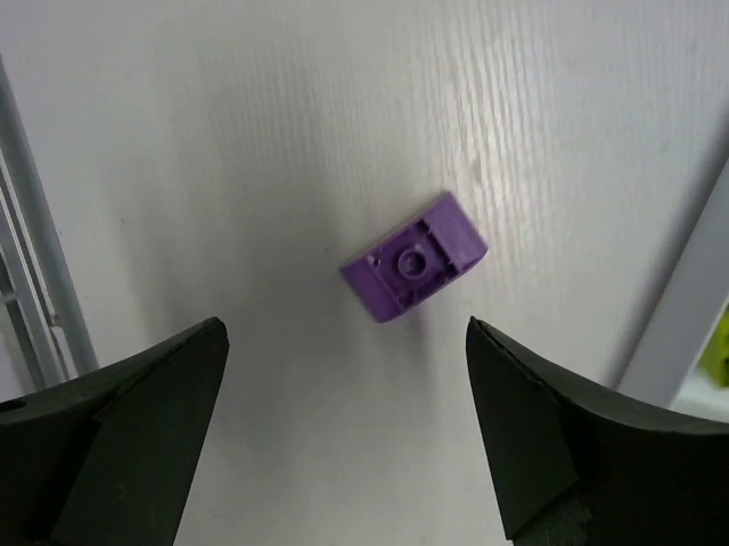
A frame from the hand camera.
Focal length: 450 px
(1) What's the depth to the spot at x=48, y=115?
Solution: 209 mm.
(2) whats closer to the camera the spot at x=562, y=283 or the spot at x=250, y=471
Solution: The spot at x=562, y=283.
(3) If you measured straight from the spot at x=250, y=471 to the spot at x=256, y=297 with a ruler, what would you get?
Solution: 100 mm.
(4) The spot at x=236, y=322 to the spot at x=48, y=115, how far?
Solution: 132 mm.
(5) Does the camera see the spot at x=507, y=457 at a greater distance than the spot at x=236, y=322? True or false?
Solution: False.
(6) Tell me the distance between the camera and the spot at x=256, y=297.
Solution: 222 mm.
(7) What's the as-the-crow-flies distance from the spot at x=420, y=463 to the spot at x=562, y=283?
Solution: 118 mm.
